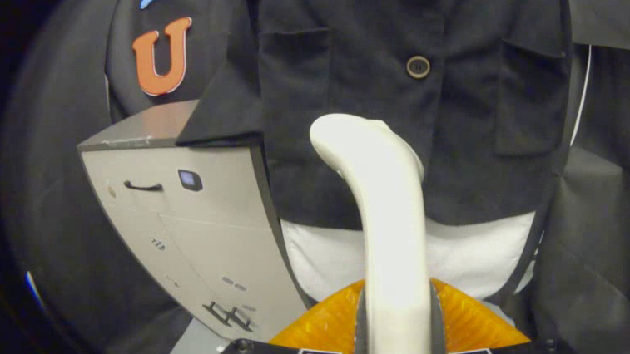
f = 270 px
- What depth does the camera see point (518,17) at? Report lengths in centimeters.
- 18.2 centimeters.
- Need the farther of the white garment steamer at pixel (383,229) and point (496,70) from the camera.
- Point (496,70).
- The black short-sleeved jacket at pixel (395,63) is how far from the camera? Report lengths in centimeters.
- 23.0 centimeters.
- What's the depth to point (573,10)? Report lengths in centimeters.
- 35.3 centimeters.
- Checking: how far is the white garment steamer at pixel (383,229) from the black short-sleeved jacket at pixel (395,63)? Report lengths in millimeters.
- 197 millimeters.
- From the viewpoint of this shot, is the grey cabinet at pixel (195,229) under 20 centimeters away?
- No.
